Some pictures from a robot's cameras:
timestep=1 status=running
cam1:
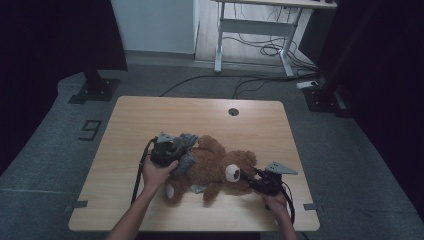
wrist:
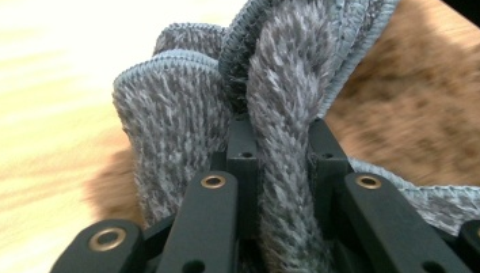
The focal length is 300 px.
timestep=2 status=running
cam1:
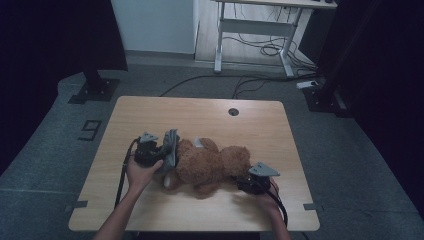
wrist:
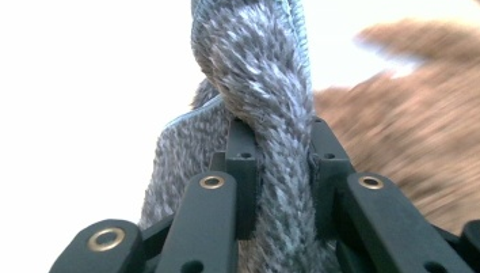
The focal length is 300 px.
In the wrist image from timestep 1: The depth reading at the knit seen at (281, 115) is 3.4 inches.
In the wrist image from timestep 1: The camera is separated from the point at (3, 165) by 7.3 inches.
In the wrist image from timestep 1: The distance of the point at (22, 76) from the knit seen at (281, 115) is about 8.9 inches.
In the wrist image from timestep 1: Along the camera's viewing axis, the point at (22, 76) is 8.9 inches out.
